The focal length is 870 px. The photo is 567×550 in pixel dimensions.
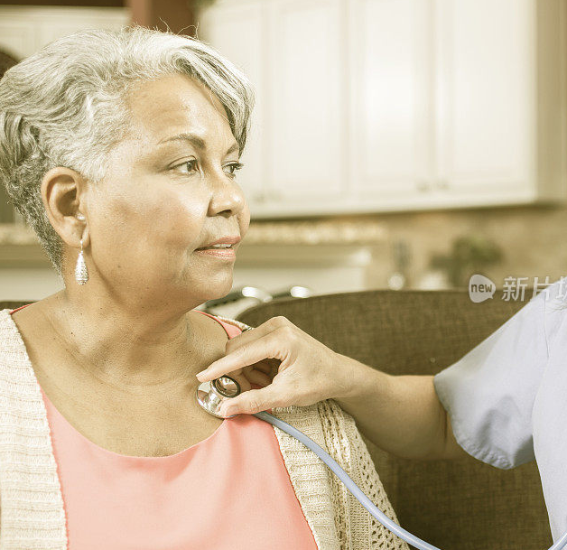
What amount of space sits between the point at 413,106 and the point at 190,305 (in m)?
4.08

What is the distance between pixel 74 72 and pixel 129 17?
4971 mm

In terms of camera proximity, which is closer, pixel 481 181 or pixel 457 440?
pixel 457 440

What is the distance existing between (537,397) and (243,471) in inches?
14.9

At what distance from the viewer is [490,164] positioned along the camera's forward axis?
4.71 meters

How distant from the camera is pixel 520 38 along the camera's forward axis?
4.60 meters

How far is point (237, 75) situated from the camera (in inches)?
43.6

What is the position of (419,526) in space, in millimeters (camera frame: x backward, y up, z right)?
(-1364, -396, 214)

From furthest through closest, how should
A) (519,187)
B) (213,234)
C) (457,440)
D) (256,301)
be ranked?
(519,187) > (256,301) > (457,440) > (213,234)

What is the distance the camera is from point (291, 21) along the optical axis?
17.1 ft

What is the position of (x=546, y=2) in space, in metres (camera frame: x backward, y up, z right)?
(-4.61, 1.45, 1.40)

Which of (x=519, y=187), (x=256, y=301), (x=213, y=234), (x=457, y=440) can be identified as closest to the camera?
(x=213, y=234)

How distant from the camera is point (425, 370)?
139 centimetres

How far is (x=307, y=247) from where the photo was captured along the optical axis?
274cm

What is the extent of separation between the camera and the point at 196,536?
99cm

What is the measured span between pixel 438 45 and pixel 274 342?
13.3 feet

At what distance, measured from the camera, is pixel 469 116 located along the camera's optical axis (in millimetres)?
4745

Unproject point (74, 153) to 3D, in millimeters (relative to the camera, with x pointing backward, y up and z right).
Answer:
(-1015, 139, -241)

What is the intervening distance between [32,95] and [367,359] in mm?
656

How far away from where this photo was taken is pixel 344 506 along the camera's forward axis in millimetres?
1125

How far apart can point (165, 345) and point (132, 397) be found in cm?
8

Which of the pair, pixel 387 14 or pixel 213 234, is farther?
pixel 387 14

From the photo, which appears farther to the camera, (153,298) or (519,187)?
(519,187)
